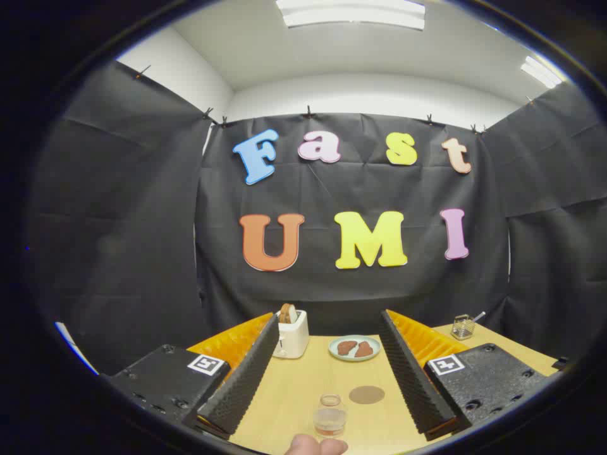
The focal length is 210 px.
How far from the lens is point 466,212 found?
890 mm

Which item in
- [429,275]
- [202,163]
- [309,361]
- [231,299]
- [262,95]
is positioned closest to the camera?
[309,361]

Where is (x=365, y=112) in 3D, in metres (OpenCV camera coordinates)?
(0.404, -0.950, 1.209)

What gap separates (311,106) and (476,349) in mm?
1562

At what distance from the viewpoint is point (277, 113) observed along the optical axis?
1.240 meters

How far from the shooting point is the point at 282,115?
119.7 centimetres

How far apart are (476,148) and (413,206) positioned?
824mm

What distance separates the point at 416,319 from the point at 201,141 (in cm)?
164.3

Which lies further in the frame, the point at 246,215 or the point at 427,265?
the point at 246,215

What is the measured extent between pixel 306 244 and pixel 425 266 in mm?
592

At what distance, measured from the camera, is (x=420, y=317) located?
31.83 inches

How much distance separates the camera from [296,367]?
0.547 m

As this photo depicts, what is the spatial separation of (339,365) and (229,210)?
0.940 metres

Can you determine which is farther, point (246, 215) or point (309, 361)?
point (246, 215)

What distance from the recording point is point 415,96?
4.204 feet

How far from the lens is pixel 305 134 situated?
1135mm

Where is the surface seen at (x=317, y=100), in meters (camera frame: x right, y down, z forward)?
(0.073, -1.249, 1.449)

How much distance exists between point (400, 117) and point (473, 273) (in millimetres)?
1240

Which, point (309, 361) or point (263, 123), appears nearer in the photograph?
point (309, 361)

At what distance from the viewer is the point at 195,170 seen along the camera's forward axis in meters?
1.007

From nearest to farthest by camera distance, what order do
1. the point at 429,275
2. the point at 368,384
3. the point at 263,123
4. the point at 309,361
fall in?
the point at 368,384
the point at 309,361
the point at 429,275
the point at 263,123

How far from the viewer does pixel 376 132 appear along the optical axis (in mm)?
1085

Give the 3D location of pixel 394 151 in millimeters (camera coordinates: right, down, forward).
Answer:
(514, -517, 1044)
